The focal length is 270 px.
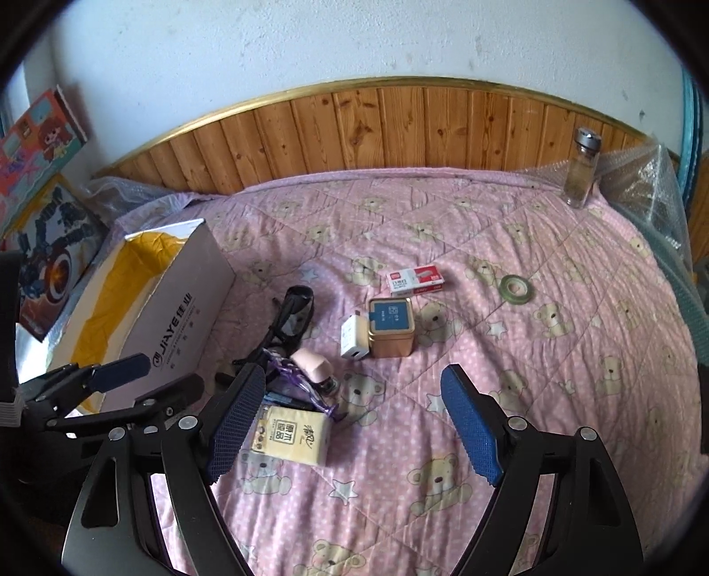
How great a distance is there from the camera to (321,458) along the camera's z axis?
0.723 ft

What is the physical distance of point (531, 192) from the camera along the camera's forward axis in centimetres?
48.4

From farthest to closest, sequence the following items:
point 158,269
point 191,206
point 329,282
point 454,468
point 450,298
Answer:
point 191,206
point 158,269
point 329,282
point 450,298
point 454,468

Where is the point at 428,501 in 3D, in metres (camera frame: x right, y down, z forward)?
(0.072, 0.193, 0.193)

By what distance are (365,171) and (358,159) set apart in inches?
1.25

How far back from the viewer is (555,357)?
25.7 cm

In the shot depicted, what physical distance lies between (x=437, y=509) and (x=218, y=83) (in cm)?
81.0

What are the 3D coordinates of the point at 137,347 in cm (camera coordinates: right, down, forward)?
(-23.2, 5.8, 22.6)

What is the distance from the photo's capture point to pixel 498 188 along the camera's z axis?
50.3 cm

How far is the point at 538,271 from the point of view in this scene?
0.343 m

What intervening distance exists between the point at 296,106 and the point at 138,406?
1.922 ft

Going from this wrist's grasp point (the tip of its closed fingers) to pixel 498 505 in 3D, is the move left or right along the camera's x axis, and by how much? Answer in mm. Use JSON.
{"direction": "right", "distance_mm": 34}

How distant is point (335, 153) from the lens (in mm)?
554

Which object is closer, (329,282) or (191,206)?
(329,282)

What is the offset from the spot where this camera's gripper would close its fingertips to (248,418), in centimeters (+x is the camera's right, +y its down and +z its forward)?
(-4.1, 1.2, -3.7)

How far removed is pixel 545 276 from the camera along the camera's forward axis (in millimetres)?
336

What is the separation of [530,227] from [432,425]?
38.9 centimetres

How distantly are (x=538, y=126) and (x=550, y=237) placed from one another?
0.271 metres

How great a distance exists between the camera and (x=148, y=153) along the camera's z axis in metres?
0.547

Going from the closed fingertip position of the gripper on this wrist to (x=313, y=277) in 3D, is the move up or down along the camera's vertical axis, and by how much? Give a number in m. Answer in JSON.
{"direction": "up", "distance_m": 0.061}

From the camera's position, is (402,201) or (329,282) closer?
(329,282)

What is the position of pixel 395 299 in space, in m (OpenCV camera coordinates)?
(0.048, 0.006, 0.293)

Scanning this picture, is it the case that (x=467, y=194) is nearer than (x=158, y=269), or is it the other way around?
(x=158, y=269)

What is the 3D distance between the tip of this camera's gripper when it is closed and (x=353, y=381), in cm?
16.9

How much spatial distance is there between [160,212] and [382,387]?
0.757 metres

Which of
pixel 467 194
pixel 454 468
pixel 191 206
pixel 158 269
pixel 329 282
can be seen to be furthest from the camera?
pixel 191 206

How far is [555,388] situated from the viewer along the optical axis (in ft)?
0.763
